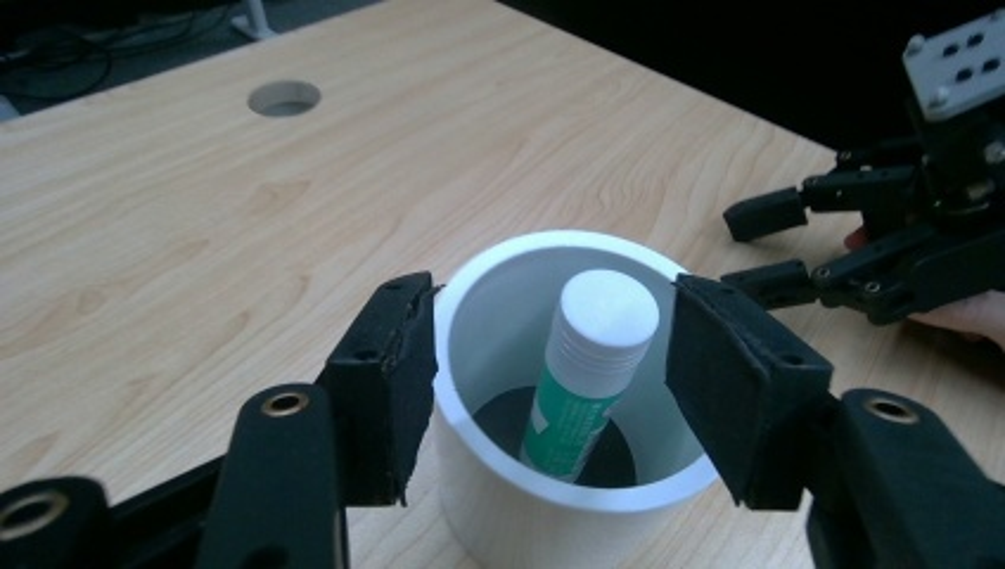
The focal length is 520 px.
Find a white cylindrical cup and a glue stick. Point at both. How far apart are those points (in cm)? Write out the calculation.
White cylindrical cup: at (532, 520), depth: about 12.3 cm
Glue stick: at (605, 321), depth: about 12.6 cm
Gap in the image plane: about 5.1 cm
Depth gap = 12.6 - 12.3 = 0.3 cm
Total distance = sqrt(gap in the image plane^2 + depth gap^2) = sqrt(5.1^2 + 0.3^2) = 5.1 cm
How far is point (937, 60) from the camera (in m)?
0.198
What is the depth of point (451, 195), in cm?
31.3
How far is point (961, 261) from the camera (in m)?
0.203
